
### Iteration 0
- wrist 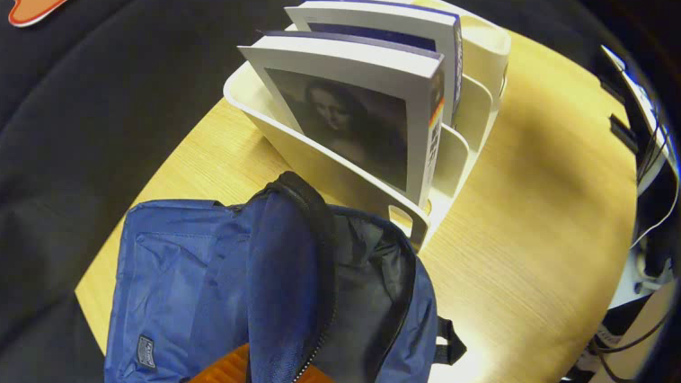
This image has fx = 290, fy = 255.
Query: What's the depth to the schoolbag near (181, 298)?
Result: 26.0 cm
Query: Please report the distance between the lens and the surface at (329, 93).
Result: 21.9 cm
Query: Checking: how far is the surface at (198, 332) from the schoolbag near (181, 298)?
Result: 5.1 cm
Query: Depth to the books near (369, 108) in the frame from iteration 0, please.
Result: 20.8 cm
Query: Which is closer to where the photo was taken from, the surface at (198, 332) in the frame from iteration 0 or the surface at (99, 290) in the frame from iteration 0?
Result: the surface at (198, 332) in the frame from iteration 0

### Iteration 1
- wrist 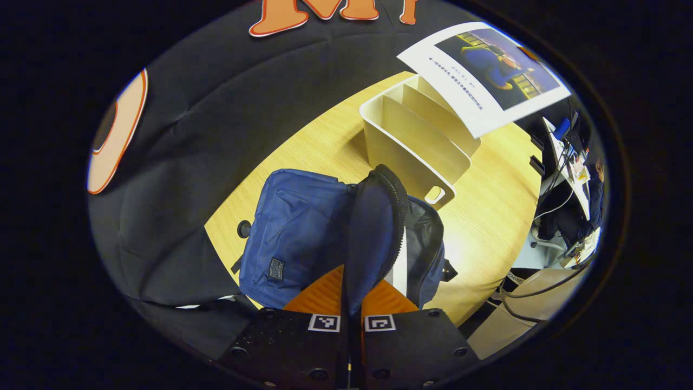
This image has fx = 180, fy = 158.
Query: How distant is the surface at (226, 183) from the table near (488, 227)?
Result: 72.2 cm
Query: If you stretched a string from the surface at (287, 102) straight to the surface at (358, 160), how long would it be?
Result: 25.7 cm
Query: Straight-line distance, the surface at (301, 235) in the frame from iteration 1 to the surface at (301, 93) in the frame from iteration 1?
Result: 39.1 cm
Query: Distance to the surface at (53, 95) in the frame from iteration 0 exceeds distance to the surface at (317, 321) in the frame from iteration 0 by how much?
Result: 10.6 cm

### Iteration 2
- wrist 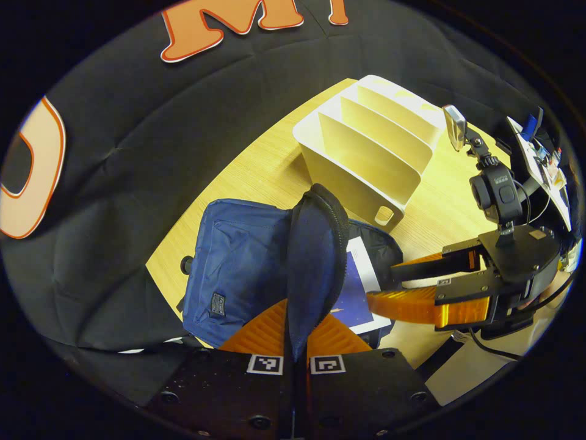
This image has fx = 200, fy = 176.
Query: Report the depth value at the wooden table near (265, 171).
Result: 51.0 cm
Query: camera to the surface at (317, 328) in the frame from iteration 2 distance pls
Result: 9.5 cm

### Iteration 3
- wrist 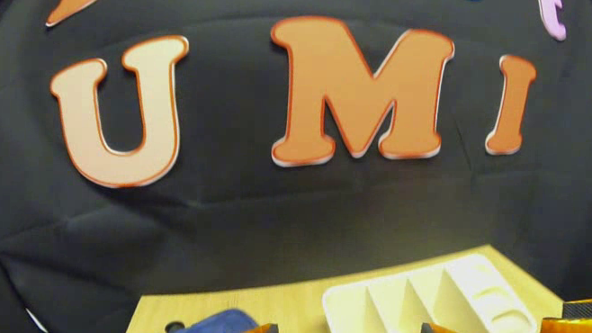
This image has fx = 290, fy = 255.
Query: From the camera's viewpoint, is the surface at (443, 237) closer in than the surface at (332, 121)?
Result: nope
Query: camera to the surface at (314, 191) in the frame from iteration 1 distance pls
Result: 31.9 cm
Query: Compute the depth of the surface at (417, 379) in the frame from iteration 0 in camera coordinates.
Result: 22.4 cm
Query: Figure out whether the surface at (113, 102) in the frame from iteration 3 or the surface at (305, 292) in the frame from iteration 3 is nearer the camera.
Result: the surface at (113, 102) in the frame from iteration 3
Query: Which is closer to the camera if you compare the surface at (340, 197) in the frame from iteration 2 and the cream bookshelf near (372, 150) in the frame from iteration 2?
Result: the cream bookshelf near (372, 150) in the frame from iteration 2
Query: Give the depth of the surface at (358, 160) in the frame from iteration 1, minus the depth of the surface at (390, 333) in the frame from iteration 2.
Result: 15.3 cm
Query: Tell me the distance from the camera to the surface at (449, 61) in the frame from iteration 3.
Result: 46.3 cm
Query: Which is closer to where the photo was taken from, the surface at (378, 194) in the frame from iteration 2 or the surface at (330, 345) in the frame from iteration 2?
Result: the surface at (330, 345) in the frame from iteration 2
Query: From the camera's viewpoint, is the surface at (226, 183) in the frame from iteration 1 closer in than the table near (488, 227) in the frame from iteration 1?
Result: nope
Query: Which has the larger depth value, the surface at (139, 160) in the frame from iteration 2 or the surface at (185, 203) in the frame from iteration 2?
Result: the surface at (185, 203) in the frame from iteration 2
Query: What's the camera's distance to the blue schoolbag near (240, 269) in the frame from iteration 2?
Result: 32.0 cm
